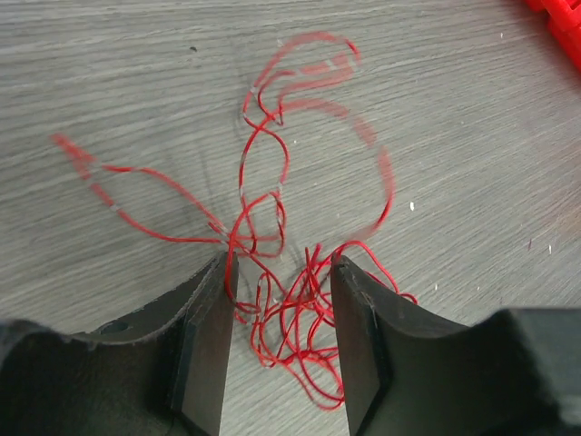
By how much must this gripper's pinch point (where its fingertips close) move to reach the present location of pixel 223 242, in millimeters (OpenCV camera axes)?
(-30, -7, 25)

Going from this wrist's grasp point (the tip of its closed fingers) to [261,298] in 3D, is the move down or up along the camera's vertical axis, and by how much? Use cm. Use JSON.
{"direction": "down", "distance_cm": 2.2}

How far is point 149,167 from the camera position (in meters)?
0.158

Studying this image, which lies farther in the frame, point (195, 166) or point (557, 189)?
point (557, 189)

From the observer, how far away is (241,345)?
0.588ft

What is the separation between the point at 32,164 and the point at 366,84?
17.9 centimetres

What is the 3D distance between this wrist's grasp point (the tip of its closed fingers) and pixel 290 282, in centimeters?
4.6

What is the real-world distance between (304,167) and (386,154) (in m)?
0.062

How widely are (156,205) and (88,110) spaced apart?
4.7 cm

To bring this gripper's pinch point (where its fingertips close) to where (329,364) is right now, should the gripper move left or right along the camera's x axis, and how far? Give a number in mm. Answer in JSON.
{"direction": "right", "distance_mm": 25}

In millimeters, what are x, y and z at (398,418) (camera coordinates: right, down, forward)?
(21, 38, 68)

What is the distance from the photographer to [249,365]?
0.595 feet

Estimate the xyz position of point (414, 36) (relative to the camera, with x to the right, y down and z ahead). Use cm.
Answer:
(8.3, -12.4, 23.9)

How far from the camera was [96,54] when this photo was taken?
5.80 inches

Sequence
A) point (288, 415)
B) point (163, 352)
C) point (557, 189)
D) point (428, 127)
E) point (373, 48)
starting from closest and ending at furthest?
1. point (163, 352)
2. point (288, 415)
3. point (373, 48)
4. point (428, 127)
5. point (557, 189)

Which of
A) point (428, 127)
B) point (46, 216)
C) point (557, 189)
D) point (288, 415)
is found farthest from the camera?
point (557, 189)

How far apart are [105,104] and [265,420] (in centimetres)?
17.1

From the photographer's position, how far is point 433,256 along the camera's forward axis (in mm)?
248

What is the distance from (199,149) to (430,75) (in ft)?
0.571

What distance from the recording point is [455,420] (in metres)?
0.050

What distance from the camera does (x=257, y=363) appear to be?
18.4 centimetres

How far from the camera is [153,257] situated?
0.521 ft

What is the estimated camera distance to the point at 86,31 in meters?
0.146

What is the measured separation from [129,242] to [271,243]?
6.9cm

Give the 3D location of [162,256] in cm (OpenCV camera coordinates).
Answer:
(-5.8, 1.7, 16.1)

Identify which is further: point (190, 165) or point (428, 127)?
point (428, 127)
